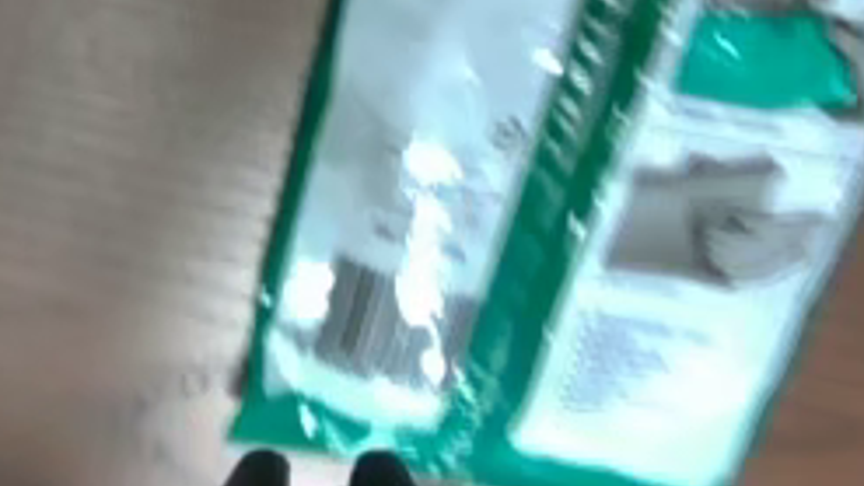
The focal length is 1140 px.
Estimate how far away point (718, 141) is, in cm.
25.9
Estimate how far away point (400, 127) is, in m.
0.263
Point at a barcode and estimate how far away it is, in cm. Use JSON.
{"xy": [372, 340], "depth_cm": 28.8}
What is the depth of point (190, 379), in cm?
31.4
